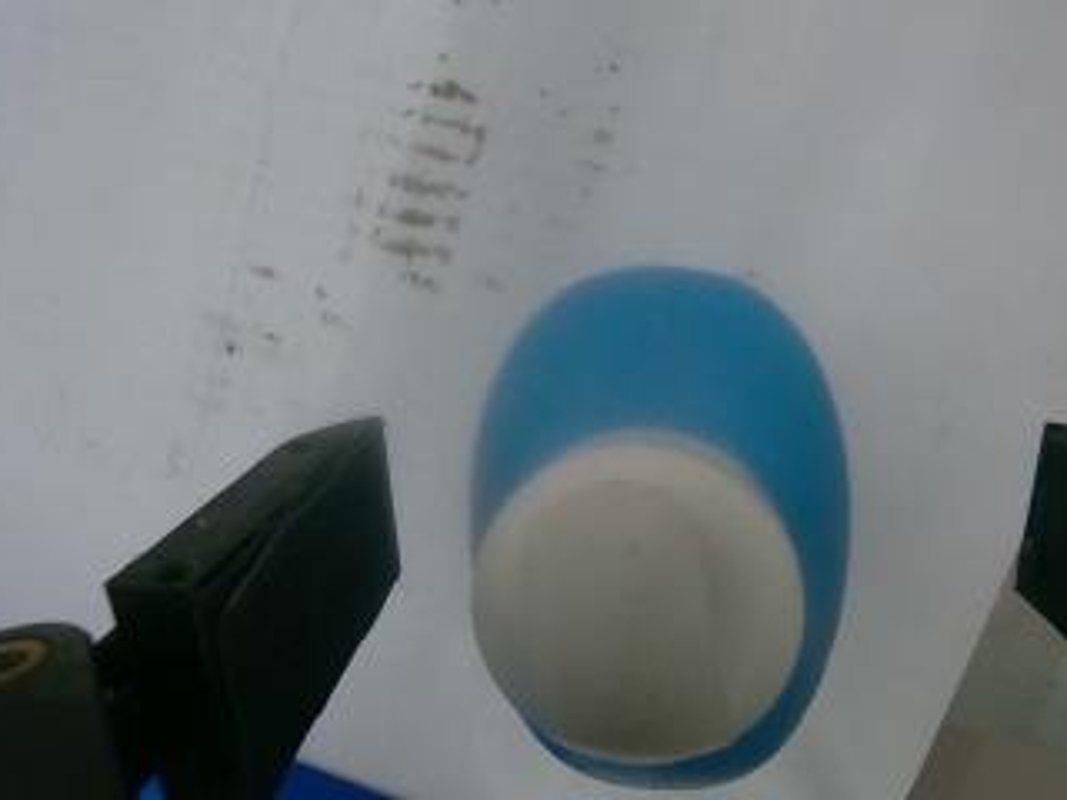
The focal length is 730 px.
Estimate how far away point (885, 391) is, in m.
0.251
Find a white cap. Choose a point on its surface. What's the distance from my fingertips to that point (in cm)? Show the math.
Where the fingertips would meet: pixel (695, 448), depth ≈ 11.4 cm
White cap: pixel (635, 591), depth ≈ 6.6 cm
Forward = object depth - fingertip depth = 6.6 - 11.4 = -4.8 cm
Right of the fingertips ≈ -0.9 cm
Down from the fingertips ≈ 1.0 cm
Total distance = sqrt(forward^2 + right^2 + down^2) = sqrt((-4.8)^2 + (-0.9)^2 + 1.0^2) = 5.0 cm
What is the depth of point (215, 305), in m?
0.268
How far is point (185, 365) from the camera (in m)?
0.272
